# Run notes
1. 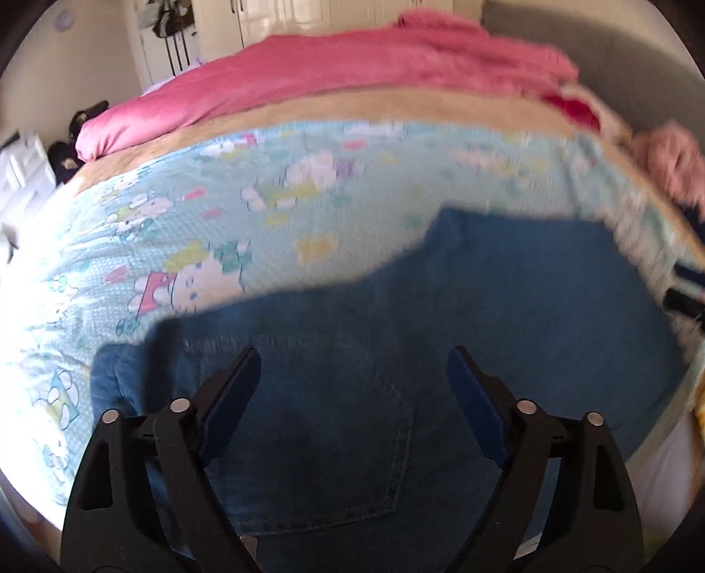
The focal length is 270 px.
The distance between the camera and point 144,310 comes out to 18.1 centimeters.
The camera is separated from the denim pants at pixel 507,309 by 15.5 centimeters.
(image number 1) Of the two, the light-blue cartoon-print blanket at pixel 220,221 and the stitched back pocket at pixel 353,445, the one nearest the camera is the stitched back pocket.
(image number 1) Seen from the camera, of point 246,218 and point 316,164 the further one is point 316,164.
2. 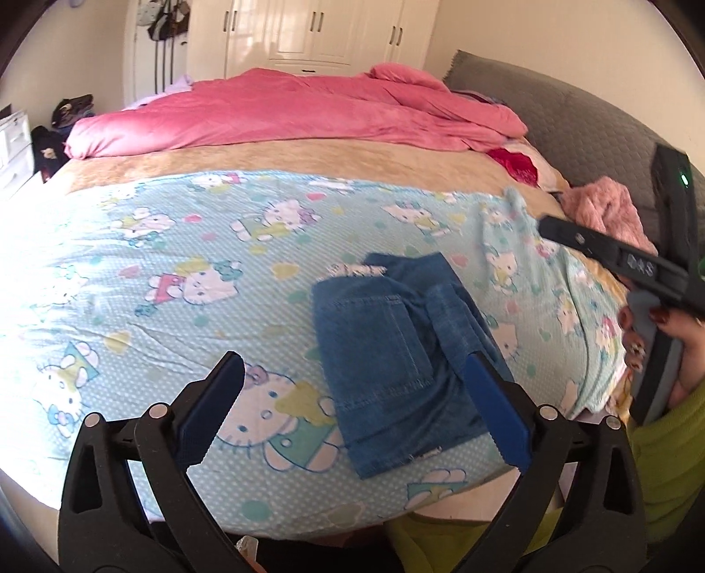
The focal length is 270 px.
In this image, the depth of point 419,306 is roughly 25.5 centimeters.
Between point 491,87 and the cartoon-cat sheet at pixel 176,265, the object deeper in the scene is point 491,87.
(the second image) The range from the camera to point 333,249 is 36.5 centimeters.
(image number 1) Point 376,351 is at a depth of 14.4 centimeters.
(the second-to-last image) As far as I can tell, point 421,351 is 14.3 centimeters from the camera.
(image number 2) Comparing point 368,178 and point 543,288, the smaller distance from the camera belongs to point 543,288.
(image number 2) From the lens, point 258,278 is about 30.9 centimeters away.
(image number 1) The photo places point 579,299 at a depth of 15.6 centimeters.
